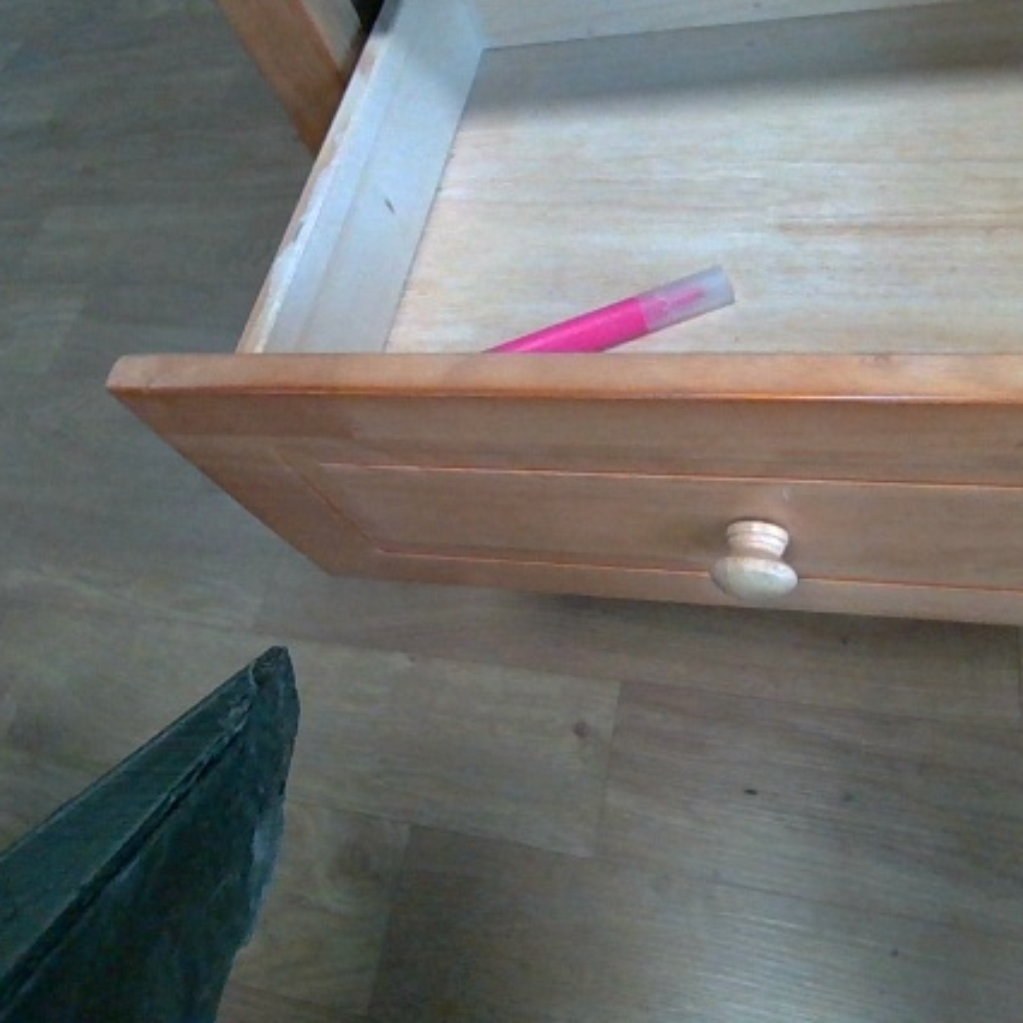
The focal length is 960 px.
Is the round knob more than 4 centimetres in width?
No

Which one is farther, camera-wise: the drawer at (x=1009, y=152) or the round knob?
The drawer

